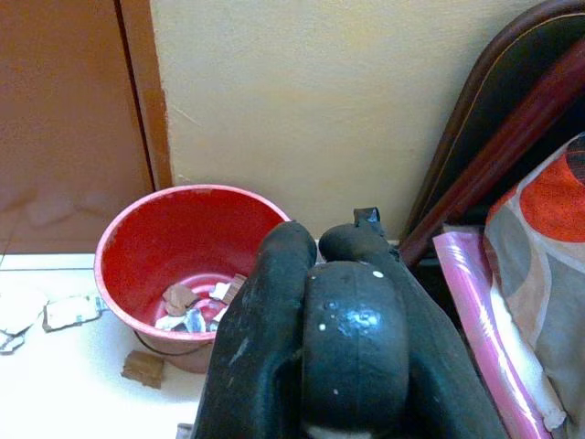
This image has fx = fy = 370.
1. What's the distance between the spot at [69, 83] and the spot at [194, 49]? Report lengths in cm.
18.2 cm
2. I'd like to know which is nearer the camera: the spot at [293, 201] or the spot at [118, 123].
the spot at [118, 123]
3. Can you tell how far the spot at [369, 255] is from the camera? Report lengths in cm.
8.0 cm
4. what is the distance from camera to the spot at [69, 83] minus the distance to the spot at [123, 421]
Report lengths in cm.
-14.8 cm
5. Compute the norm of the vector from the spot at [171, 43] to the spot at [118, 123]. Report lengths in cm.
16.4 cm
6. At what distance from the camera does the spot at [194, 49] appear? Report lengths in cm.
47.9 cm
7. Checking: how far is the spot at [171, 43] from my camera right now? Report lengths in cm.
47.0 cm
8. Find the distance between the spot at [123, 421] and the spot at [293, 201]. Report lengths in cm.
49.7 cm
